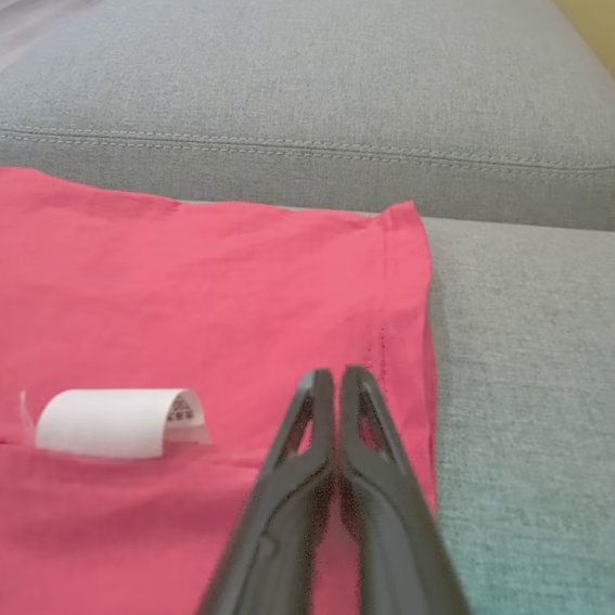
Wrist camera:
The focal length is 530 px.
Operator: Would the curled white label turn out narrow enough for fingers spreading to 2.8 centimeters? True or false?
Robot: true
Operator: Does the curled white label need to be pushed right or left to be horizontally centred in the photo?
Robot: right
